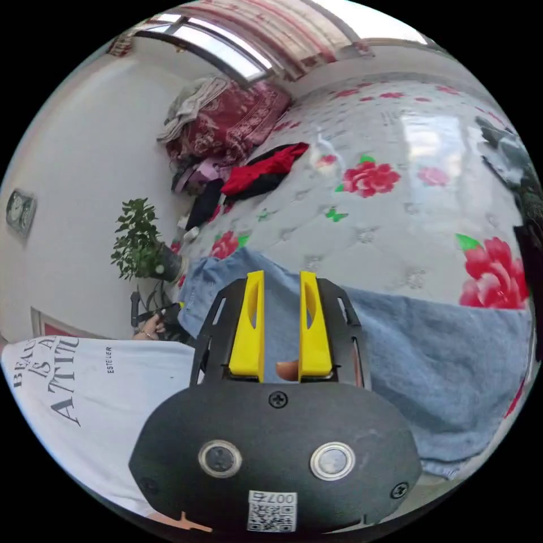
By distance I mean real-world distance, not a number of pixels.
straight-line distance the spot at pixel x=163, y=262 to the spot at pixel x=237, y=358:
0.792m
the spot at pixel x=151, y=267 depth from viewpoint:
0.586m
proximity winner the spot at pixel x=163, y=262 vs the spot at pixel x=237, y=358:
the spot at pixel x=237, y=358
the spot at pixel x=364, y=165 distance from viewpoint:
0.300m
